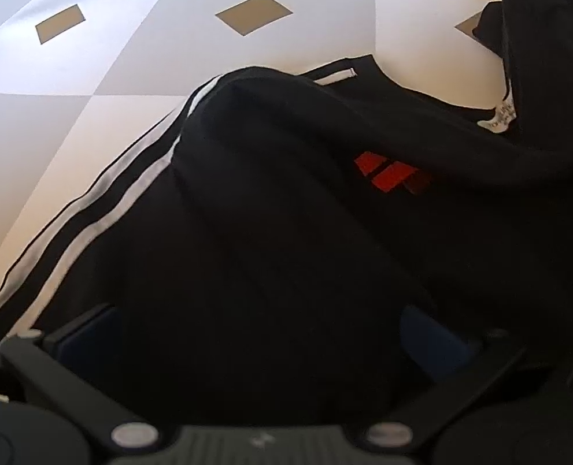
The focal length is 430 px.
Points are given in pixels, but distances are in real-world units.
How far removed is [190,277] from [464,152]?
0.381ft

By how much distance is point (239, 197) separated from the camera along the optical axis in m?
0.164

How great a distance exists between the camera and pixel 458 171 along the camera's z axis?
15.8cm

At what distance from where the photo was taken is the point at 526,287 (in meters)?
0.142

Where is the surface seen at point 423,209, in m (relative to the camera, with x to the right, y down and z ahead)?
(0.053, -0.008, 0.162)

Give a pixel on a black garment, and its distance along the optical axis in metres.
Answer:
[310, 226], 0.158 metres

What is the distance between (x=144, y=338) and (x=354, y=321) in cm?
7.3

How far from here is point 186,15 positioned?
0.926ft

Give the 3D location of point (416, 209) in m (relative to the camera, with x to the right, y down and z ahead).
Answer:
(0.051, -0.009, 0.163)

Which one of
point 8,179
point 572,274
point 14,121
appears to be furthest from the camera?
point 14,121

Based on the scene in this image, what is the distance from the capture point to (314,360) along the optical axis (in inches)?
5.45

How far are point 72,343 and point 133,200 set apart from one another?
83 mm

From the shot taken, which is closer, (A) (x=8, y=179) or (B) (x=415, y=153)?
(B) (x=415, y=153)

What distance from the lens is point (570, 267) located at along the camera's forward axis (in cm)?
14.4

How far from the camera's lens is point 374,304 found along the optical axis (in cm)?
14.5

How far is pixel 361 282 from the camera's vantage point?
5.83 inches

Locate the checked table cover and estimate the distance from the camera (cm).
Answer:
(78,40), 27.8 cm

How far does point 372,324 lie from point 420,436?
0.081 m
